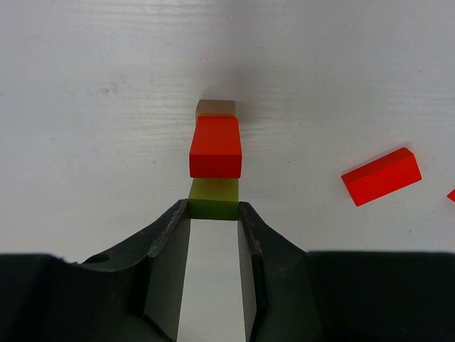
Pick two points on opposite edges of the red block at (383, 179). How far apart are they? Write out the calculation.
Actual size ≈ 2.7 cm
Edges: (375, 160), (389, 192)
Size in pixels = √((389 - 375)² + (192 - 160)²) = 35 px
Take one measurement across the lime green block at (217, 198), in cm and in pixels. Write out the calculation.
Actual size ≈ 2.4 cm
Edges: (188, 198), (238, 199)
Size in pixels = √((238 - 188)² + (199 - 198)²) = 50 px
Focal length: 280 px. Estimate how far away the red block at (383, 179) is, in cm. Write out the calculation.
Distance = focal length · actual size / size in pixels = 280 · 2.7 / 35 = 21.6 cm
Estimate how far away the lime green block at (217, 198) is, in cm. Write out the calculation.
Distance = focal length · actual size / size in pixels = 280 · 2.4 / 50 = 13.4 cm
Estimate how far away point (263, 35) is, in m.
0.165
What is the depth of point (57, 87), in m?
0.184
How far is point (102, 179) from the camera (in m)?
0.223
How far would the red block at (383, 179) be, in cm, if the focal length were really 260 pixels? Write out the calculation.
Distance = focal length · actual size / size in pixels = 260 · 2.7 / 35 = 20.1 cm
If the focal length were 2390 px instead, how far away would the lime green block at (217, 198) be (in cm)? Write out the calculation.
Distance = focal length · actual size / size in pixels = 2390 · 2.4 / 50 = 114.7 cm
